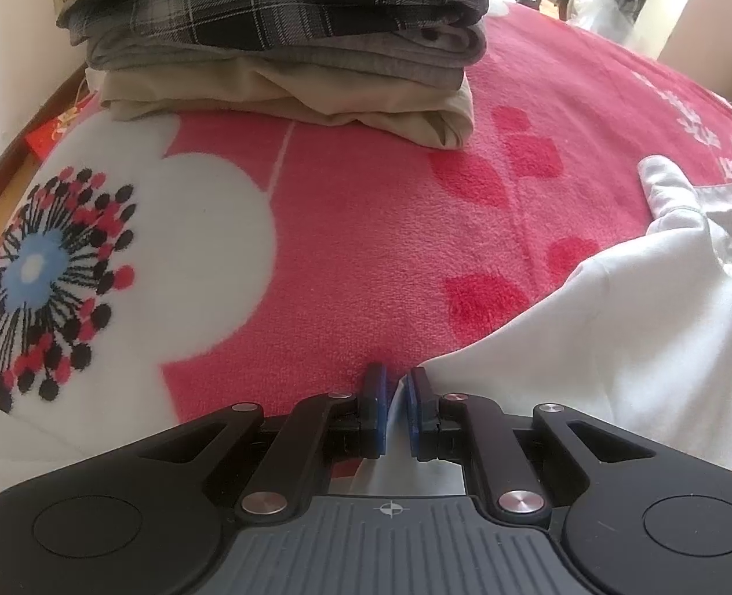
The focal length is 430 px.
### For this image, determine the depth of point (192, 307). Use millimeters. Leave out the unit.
156

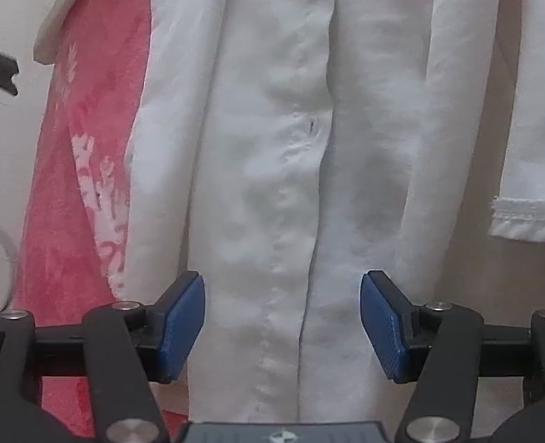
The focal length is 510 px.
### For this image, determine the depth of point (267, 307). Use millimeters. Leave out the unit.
204

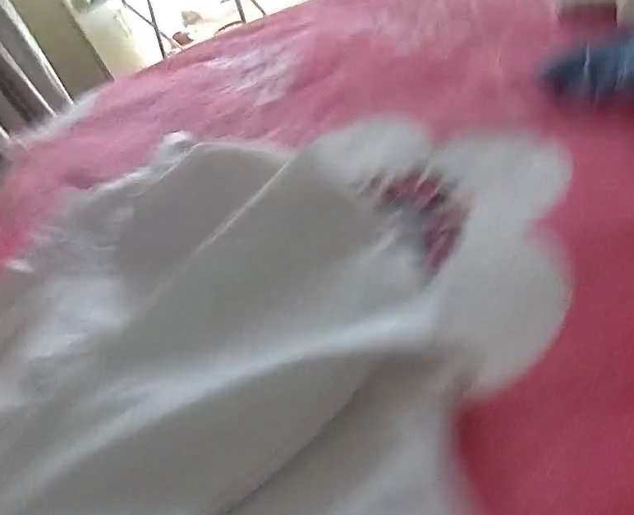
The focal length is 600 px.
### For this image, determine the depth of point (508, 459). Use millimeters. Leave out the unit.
205

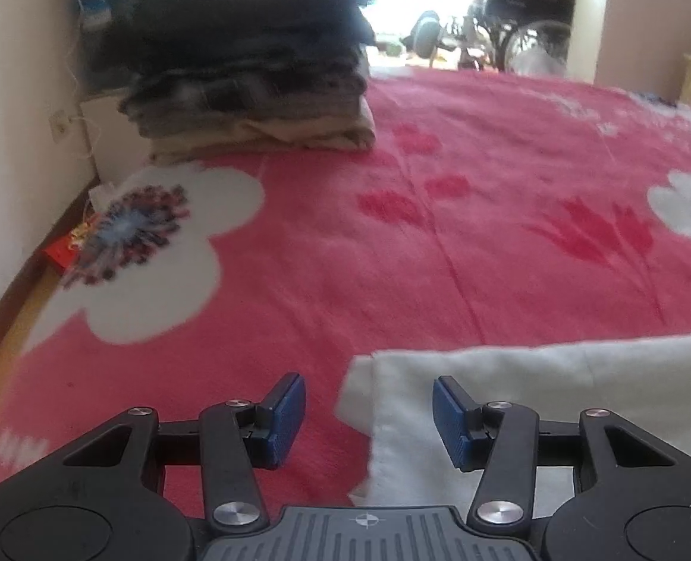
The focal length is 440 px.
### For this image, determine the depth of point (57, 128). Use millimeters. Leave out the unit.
1079

